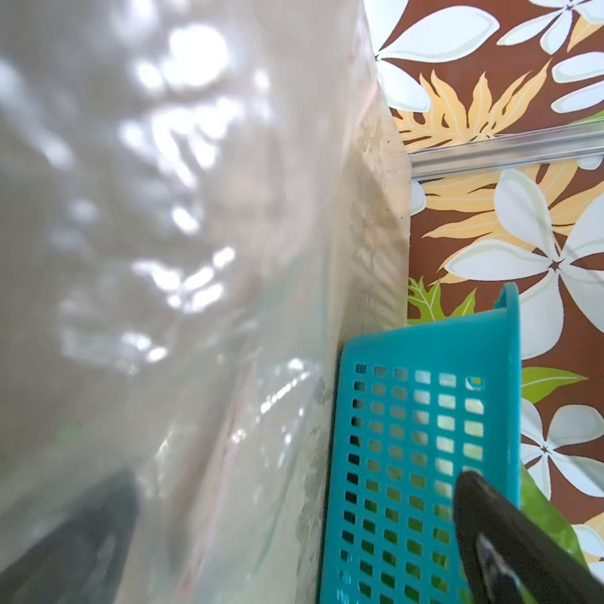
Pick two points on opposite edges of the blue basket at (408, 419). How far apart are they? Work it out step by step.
Real size ≈ 11.0 cm
Edges: (332, 444), (519, 444)
Size in pixels = 519 − 332 = 187 px
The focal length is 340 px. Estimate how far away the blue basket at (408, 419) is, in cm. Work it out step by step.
Depth = focal length × real size ÷ size in pixels = 340 × 11.0 ÷ 187 = 20.0 cm
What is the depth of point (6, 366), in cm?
7.4
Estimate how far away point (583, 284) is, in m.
0.45
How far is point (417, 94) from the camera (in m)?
0.41
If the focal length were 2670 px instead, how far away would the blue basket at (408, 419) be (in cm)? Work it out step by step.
Depth = focal length × real size ÷ size in pixels = 2670 × 11.0 ÷ 187 = 157.1 cm
